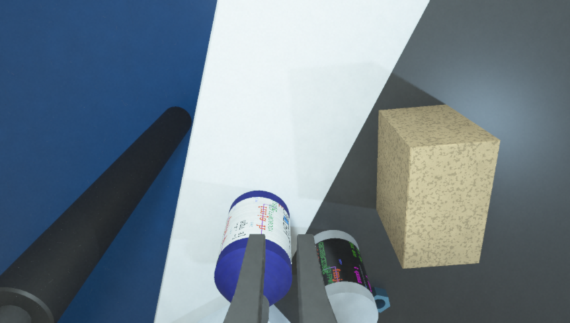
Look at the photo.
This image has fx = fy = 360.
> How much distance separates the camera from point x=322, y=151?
Approx. 37.2 cm.
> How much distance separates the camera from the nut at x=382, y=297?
Approx. 43.6 cm.
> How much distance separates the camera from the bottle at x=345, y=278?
Approx. 34.1 cm.
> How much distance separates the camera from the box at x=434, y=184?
Approx. 27.8 cm.
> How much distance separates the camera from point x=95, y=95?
Approx. 108.5 cm.
